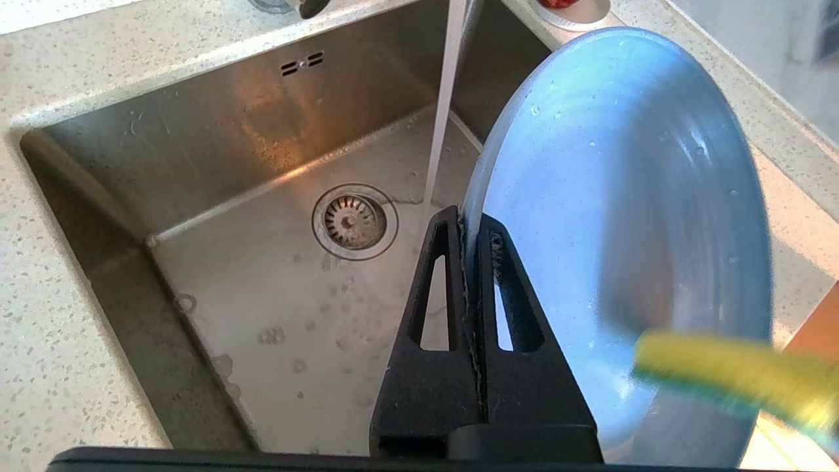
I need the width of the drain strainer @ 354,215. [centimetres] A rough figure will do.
Around 12 cm.
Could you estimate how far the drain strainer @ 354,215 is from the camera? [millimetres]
Around 611 mm.
